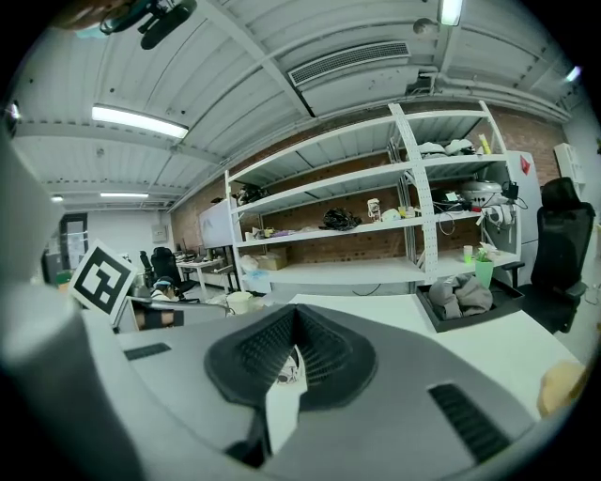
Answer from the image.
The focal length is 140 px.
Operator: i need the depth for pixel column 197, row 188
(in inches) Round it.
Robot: 114 inches
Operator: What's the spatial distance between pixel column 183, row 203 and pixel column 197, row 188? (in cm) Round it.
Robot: 124 centimetres
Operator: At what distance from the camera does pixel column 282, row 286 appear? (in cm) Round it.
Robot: 214 centimetres
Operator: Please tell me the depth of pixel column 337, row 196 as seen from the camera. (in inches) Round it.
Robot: 66 inches
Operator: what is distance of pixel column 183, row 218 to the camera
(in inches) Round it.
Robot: 141 inches
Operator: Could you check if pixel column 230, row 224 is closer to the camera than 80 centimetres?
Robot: no
